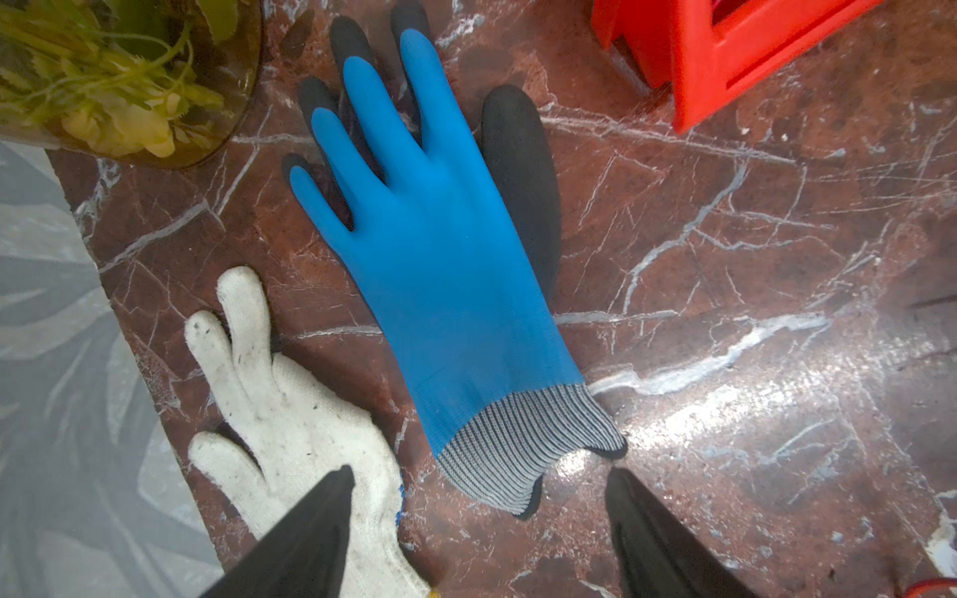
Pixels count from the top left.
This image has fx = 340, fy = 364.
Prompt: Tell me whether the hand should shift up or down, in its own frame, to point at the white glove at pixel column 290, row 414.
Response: down

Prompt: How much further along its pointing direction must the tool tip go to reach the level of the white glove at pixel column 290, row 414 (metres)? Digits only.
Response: 0.079

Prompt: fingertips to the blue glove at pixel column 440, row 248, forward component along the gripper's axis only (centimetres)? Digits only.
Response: 8.2

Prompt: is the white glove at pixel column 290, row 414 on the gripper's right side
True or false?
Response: False

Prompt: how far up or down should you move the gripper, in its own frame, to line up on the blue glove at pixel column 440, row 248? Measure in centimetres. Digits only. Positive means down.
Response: -3.8

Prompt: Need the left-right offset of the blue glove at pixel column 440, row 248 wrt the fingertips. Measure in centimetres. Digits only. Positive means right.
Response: -1.6

